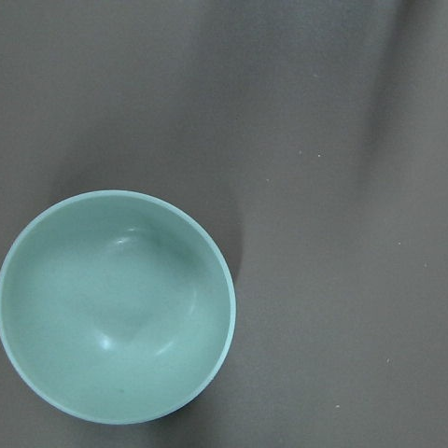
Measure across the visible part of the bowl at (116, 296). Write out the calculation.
Real size ≈ 13.3 cm
Edges: (115, 190), (115, 423)
Size in the image = 423 − 190 = 233 px
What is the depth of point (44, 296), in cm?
26.9
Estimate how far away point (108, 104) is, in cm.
28.6
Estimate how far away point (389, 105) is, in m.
0.289
